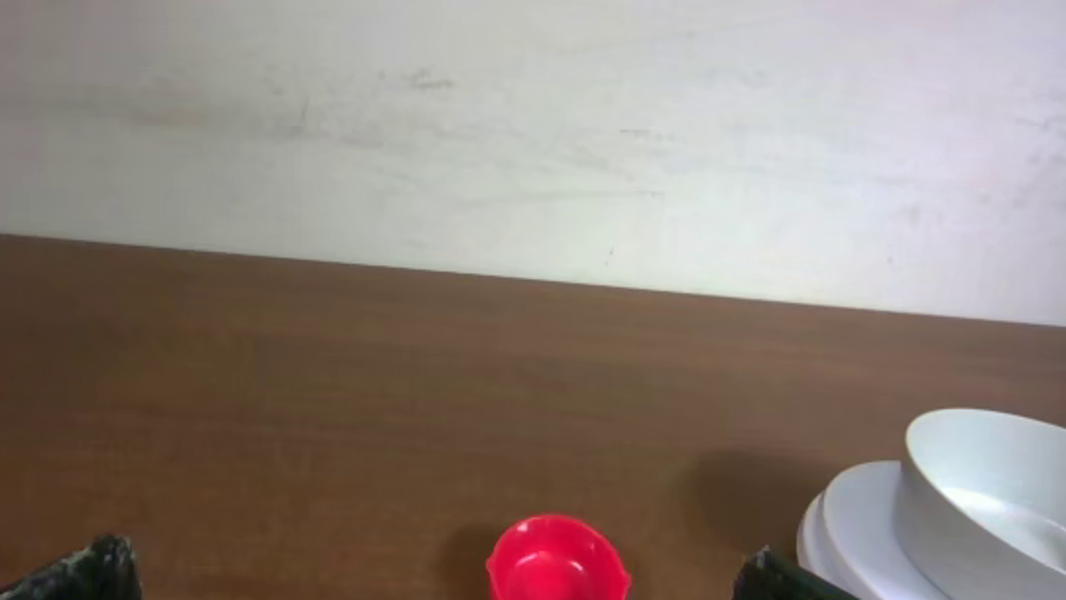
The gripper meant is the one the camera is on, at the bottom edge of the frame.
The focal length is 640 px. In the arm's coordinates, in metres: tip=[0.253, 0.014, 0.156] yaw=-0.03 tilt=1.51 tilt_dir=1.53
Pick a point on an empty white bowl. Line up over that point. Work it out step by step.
Empty white bowl: at (998, 500)
Going straight down, the gripper lands: below the picture
Gap right in the picture ~ 0.281 m
Gap up in the picture ~ 0.169 m
Picture right, in the arm's axes = (cos(yaw), sin(yaw)) = (cos(-0.03), sin(-0.03)) = (1.000, -0.030)
Picture up, in the arm's axes = (-sin(yaw), cos(yaw)) = (0.030, 1.000)
Move = gap right * picture right + gap up * picture up = 0.281 * (1.000, -0.030) + 0.169 * (0.030, 1.000) = (0.286, 0.161) m
New position = tip + move = (0.253, 0.014) + (0.286, 0.161) = (0.539, 0.175) m
Length of the move = sqrt(0.286**2 + 0.161**2) = 0.328 m
Lined up before moving (within 0.02 m)? 0.328 >= 0.02, so no
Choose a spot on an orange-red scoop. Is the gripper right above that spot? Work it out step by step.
Orange-red scoop: at (559, 589)
Going straight down, the gripper lands: below the picture
Gap right in the picture ~ 0.062 m
Gap up in the picture ~ 0.135 m
Picture right, in the arm's axes = (cos(yaw), sin(yaw)) = (cos(-0.03), sin(-0.03)) = (1.000, -0.030)
Picture up, in the arm's axes = (-sin(yaw), cos(yaw)) = (0.030, 1.000)
Move = gap right * picture right + gap up * picture up = 0.062 * (1.000, -0.030) + 0.135 * (0.030, 1.000) = (0.066, 0.133) m
New position = tip + move = (0.253, 0.014) + (0.066, 0.133) = (0.319, 0.147) m
Length of the move = sqrt(0.066**2 + 0.133**2) = 0.148 m
Lined up (within 0.02 m)? 0.148 >= 0.02, so no
